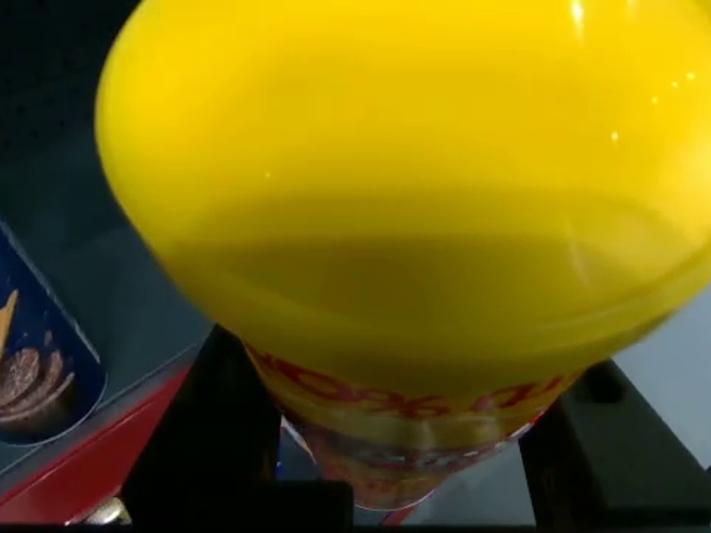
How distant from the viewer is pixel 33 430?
24.4cm

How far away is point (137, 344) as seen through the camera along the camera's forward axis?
29.7cm

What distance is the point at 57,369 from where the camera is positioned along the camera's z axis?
233 millimetres

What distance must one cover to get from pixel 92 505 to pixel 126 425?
4.5cm

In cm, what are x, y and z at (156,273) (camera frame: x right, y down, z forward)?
(-13.9, 0.5, 34.0)

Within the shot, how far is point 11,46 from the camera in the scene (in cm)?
40.5

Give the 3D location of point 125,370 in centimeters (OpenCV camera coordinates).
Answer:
(-13.5, 6.2, 28.4)

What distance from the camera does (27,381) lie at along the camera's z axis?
221 mm

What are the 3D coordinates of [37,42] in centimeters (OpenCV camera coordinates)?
(-27.2, -19.3, 41.6)

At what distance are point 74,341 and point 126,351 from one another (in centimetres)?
5.4

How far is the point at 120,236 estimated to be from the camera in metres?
0.367

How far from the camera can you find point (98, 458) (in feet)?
0.845

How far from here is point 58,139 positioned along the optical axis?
0.460m

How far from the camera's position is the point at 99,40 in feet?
1.464
